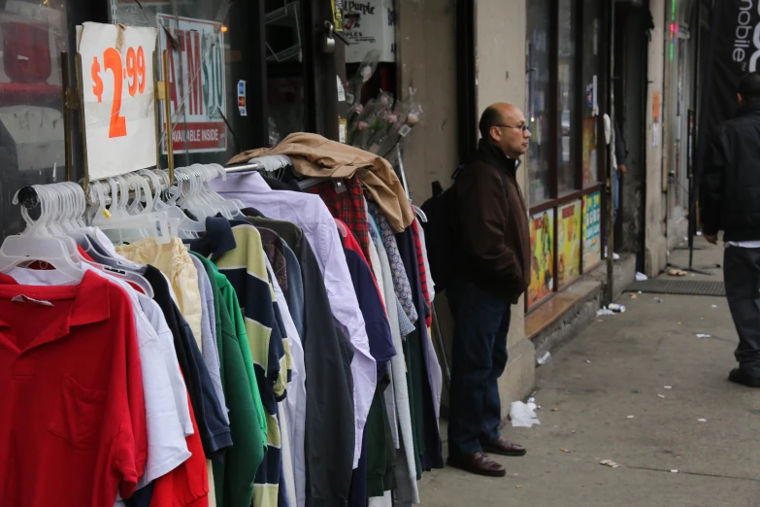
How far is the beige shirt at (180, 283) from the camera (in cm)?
279.7
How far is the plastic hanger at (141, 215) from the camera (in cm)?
286.7
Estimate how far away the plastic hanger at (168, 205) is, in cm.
316.2
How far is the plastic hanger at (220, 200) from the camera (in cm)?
337.1
